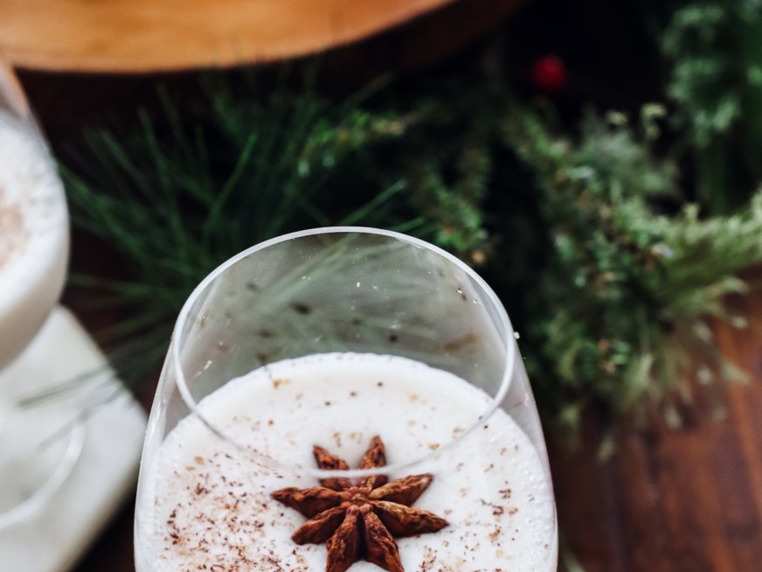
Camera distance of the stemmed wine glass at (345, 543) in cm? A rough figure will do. about 35 cm
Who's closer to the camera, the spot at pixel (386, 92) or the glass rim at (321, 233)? the glass rim at (321, 233)
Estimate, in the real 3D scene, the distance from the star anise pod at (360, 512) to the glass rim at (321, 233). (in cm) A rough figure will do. about 6 cm
